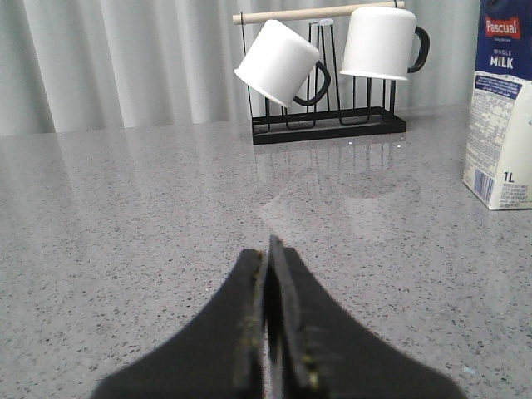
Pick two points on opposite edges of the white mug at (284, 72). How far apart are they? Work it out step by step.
Actual span ~ 8.6 cm
Edges: (268, 97), (306, 41)
Span in the image = sqrt((306 - 268)**2 + (97 - 41)**2) = 68 px
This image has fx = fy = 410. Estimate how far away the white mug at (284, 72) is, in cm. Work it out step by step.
Depth = focal length * actual span / span in the image = 410 * 8.6 / 68 = 51.9 cm
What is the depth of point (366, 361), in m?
0.06
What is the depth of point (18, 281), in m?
0.31
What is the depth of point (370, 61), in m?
0.54
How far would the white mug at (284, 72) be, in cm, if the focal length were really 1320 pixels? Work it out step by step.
Depth = focal length * actual span / span in the image = 1320 * 8.6 / 68 = 166.9 cm
